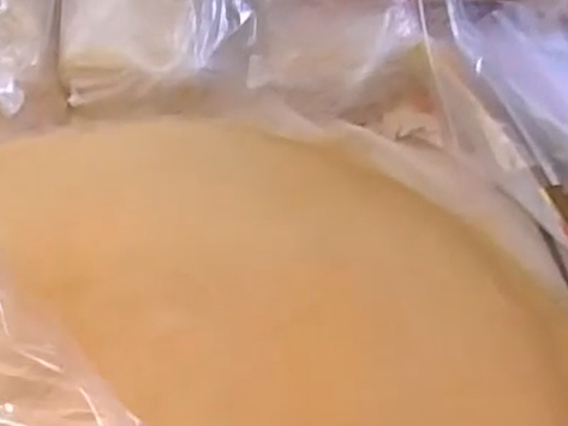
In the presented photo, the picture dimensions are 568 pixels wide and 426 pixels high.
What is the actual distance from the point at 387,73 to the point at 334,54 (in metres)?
0.05

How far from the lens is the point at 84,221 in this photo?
0.60 meters

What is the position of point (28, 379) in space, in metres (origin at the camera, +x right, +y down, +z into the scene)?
(-0.151, 0.098, 0.414)

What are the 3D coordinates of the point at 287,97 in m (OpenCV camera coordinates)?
(-0.003, -0.110, 0.746)

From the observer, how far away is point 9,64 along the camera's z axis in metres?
0.67

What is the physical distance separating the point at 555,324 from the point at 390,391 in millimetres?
133

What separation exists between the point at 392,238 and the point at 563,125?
16.8 cm

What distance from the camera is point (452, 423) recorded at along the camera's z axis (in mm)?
475

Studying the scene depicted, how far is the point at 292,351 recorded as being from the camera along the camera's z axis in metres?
0.52

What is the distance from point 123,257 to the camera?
565 millimetres

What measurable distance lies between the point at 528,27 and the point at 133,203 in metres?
0.39

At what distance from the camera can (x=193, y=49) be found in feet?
2.27

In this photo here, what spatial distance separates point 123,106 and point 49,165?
0.386ft

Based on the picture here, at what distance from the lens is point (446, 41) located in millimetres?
705

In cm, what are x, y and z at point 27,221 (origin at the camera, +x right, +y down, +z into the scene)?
(-21.2, 0.6, 58.5)

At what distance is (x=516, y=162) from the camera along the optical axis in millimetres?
622

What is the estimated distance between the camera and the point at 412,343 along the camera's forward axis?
0.52 m

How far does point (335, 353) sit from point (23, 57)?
0.41 metres
